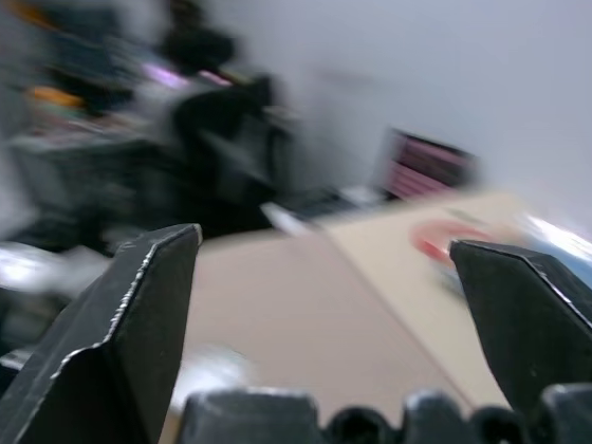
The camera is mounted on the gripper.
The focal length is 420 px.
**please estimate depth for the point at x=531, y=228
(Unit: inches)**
Approx. 23.2 in

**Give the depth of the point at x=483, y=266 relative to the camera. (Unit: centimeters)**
Approx. 8.7 cm

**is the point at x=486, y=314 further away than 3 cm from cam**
Yes

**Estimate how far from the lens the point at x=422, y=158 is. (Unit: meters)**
Approx. 0.966 m

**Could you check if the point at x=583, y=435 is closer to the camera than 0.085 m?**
Yes

